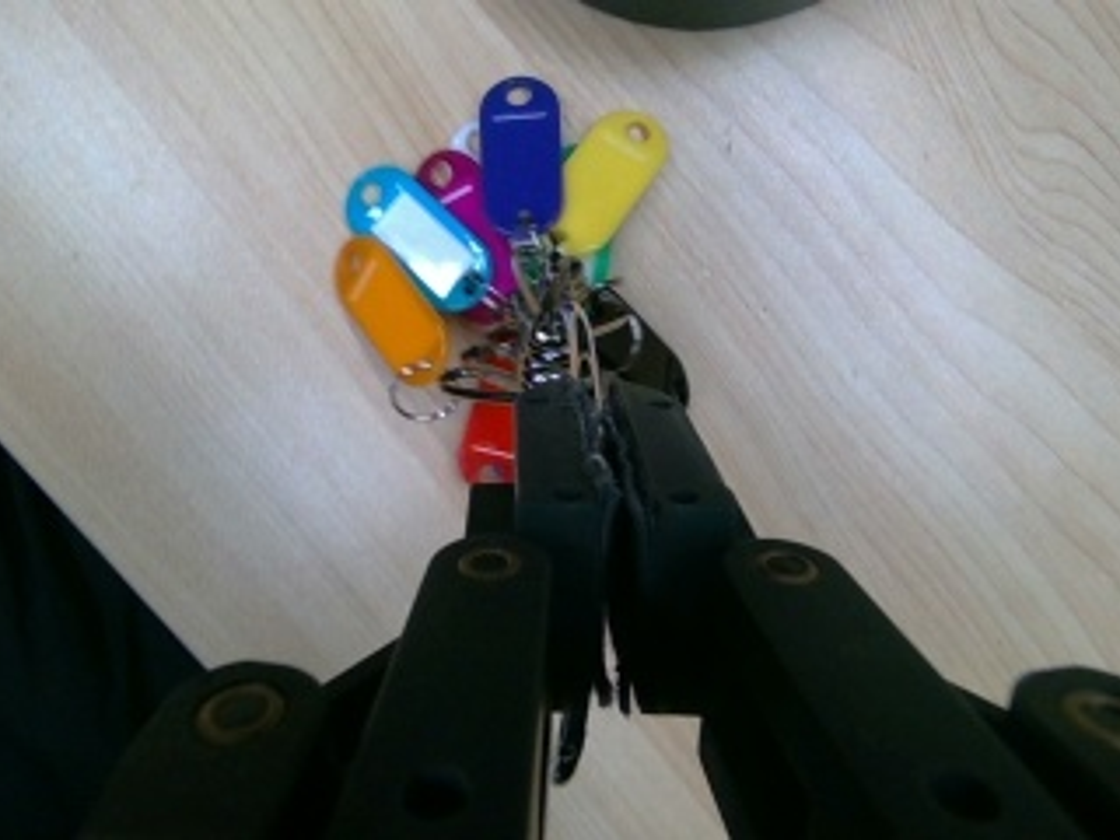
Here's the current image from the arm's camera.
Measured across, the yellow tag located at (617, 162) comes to 2.0cm.
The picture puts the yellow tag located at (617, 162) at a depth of 20.3cm.
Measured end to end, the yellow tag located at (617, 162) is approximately 4.2cm.
